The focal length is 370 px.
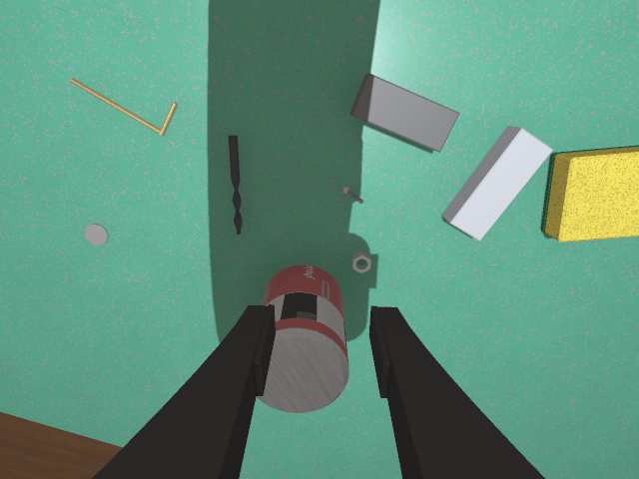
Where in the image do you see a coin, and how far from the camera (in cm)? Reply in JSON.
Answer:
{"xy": [96, 234], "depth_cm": 33.6}

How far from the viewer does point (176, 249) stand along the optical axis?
1.125 feet

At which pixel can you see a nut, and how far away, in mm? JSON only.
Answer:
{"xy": [363, 266], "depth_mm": 344}

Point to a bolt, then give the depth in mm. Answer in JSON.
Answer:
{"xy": [351, 194], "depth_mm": 318}

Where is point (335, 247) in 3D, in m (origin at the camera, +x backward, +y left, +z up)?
(-0.341, -0.015, -0.008)

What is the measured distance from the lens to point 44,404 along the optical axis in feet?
1.35

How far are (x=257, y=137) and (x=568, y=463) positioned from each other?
20.08 inches

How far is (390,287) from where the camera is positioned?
0.36m

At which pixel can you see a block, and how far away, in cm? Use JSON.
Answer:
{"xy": [403, 113], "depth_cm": 27.2}

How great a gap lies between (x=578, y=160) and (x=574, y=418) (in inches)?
11.99

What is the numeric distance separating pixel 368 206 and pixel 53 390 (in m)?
0.39

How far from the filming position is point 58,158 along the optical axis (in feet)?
1.03

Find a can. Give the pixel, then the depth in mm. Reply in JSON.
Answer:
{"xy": [306, 340], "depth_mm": 246}

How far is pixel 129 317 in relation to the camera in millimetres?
369

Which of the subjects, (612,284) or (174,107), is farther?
(612,284)

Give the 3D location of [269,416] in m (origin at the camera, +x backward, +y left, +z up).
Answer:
(-0.415, 0.057, -0.199)

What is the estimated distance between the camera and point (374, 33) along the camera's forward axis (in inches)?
10.97

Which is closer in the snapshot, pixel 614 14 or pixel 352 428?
pixel 614 14

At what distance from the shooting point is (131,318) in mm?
370

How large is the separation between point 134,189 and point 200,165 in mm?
63

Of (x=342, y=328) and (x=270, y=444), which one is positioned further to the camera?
(x=270, y=444)

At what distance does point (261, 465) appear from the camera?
0.44 meters

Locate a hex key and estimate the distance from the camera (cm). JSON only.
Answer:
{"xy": [126, 111], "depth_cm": 29.6}
